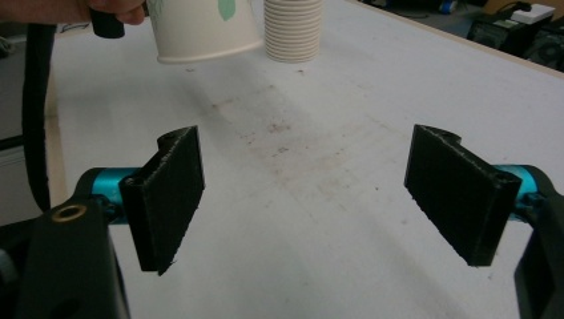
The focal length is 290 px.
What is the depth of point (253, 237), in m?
0.188
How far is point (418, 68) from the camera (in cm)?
35.8
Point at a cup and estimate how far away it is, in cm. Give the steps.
Pixel: (204, 29)
Endpoints: (153, 31), (257, 31)
Size in the image = 257 - 153 = 104 px
Actual size: about 6.1 cm
Depth = focal length * actual size / size in the image = 290 * 6.1 / 104 = 17.0 cm
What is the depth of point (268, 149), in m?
0.250
